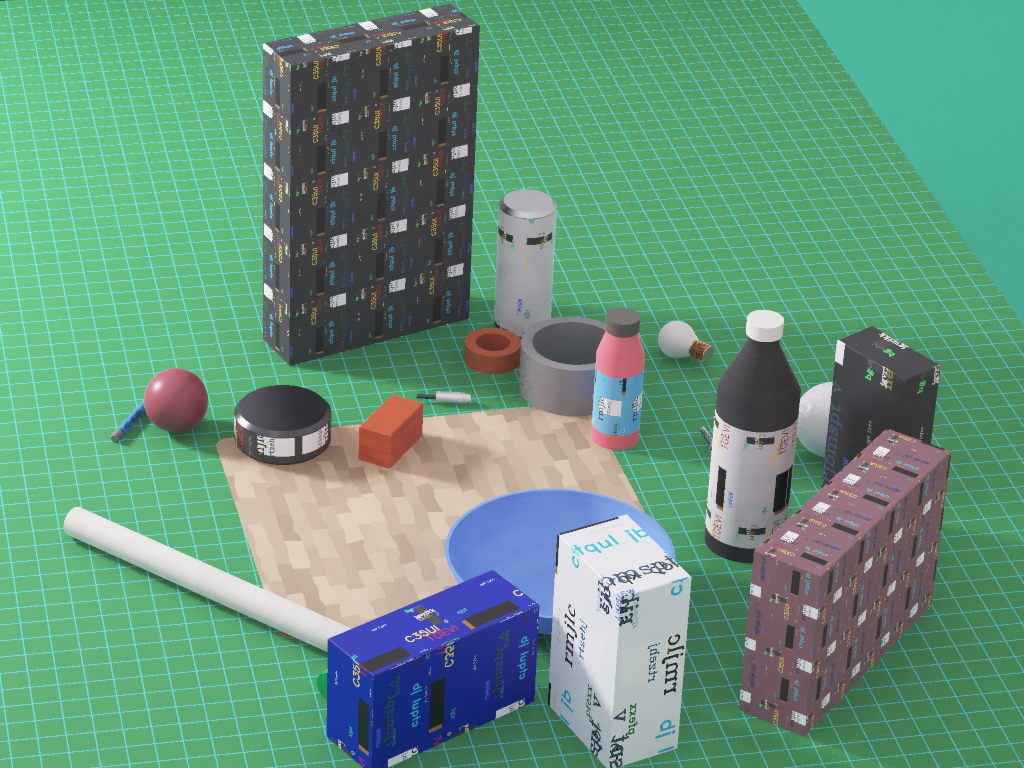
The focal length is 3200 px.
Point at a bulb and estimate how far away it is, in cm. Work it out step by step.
Pixel: (683, 342)
Edge pixels: (663, 327), (698, 359)
Apparent size = sqrt((698 - 663)^2 + (359 - 327)^2) = 47 px
True size: about 4.4 cm
Depth = focal length * true size / apparent size = 3200 * 4.4 / 47 = 299.6 cm
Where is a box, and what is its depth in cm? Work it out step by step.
Pixel: (368, 181)
Edge pixels: (371, 20), (371, 343)
Apparent size = 343 - 20 = 323 px
True size: about 30.9 cm
Depth = focal length * true size / apparent size = 3200 * 30.9 / 323 = 306.1 cm
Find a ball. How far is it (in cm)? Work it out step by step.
Pixel: (176, 400)
Edge pixels: (176, 368), (176, 432)
Apparent size = 432 - 368 = 64 px
True size: about 5.6 cm
Depth = focal length * true size / apparent size = 3200 * 5.6 / 64 = 280.0 cm
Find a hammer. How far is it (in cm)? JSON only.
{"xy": [205, 581], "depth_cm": 259.4}
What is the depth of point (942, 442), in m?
2.86
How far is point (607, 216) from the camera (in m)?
3.20
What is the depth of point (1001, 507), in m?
2.77
